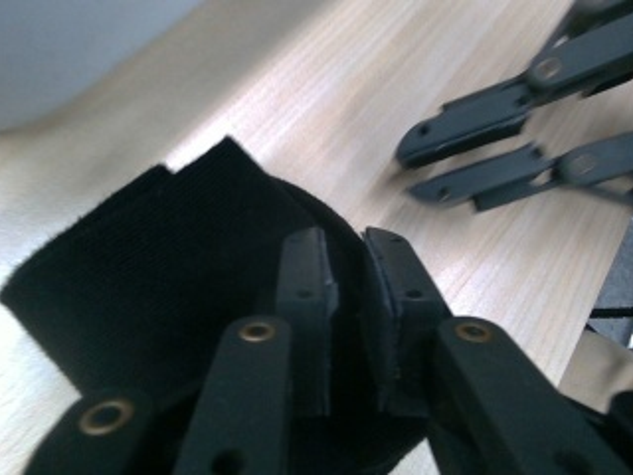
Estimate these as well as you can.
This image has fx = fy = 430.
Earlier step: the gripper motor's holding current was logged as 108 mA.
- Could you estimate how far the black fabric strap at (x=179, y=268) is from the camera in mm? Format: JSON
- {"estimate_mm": 88}
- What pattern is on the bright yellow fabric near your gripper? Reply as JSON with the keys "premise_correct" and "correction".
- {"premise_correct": false, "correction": "The fabric near the gripper is black, not bright yellow."}
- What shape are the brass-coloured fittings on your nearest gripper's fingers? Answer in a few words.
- Round, like small rings
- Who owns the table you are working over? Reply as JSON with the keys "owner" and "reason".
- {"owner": null, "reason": "I can't tell who owns the table from a photo."}
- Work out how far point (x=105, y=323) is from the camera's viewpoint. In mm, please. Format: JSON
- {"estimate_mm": 83}
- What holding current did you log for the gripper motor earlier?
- The logged holding current was 108 mA.
